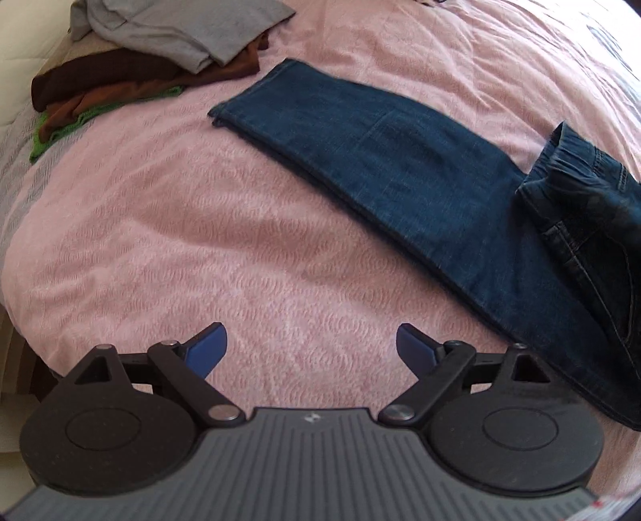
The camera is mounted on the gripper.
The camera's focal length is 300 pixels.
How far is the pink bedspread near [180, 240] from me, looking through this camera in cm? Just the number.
23.7

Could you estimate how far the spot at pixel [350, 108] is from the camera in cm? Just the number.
26.6

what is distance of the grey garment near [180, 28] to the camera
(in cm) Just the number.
29.1

